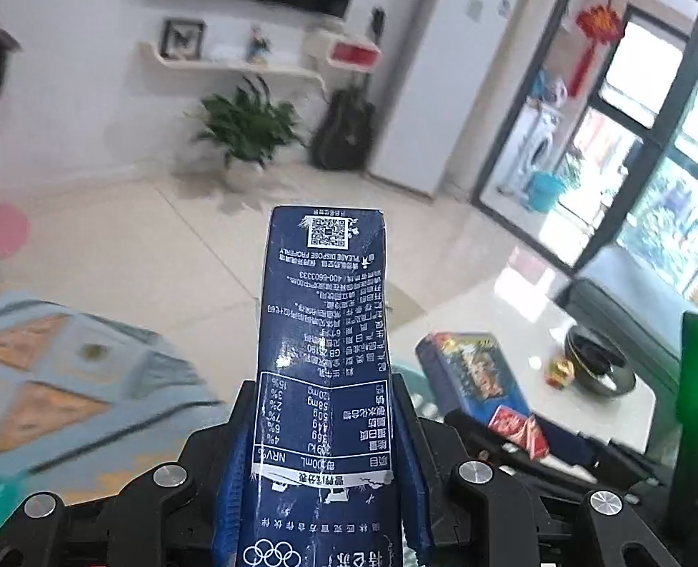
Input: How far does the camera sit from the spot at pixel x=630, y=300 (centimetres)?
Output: 147.2 centimetres
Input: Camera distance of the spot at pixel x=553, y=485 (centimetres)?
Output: 14.1 centimetres
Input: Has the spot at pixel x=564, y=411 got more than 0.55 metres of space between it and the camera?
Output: yes
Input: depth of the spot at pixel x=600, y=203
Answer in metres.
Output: 3.519 metres
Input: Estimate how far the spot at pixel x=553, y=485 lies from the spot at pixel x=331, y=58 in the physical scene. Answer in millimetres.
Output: 2219 millimetres
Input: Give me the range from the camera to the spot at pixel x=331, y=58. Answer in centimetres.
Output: 199.8 centimetres
